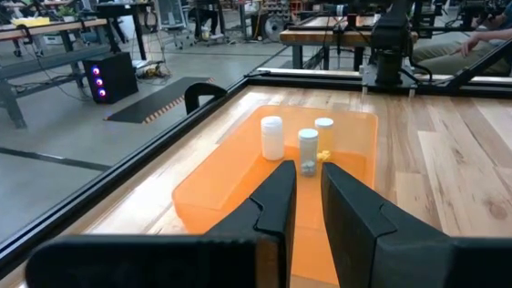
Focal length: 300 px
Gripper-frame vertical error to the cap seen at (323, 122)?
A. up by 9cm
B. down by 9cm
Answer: B
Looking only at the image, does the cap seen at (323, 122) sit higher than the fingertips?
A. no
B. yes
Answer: B
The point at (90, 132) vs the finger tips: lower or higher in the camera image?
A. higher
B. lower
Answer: A
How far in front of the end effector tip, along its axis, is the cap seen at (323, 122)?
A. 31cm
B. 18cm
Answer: A
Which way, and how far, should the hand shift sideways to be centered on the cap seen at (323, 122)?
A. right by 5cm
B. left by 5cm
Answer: A
